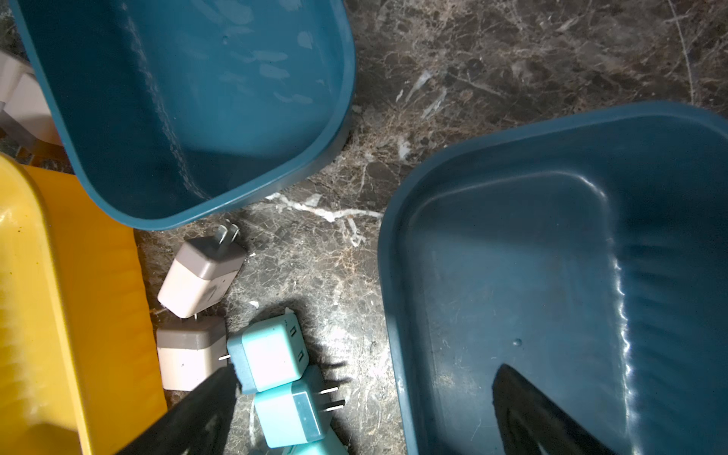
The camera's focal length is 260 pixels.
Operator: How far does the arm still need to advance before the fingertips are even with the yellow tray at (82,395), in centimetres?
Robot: Roughly 3.2 centimetres ahead of the tips.
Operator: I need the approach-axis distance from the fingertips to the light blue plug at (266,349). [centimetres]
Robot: I'd say 6.1 centimetres.
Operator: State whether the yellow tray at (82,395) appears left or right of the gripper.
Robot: Going by the photo, left.
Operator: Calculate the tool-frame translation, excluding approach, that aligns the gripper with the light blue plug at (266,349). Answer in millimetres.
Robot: Move the gripper 66 millimetres left and 59 millimetres down.
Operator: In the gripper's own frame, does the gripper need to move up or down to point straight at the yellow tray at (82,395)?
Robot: In the gripper frame, pointing straight at the yellow tray at (82,395) requires the gripper to move down.
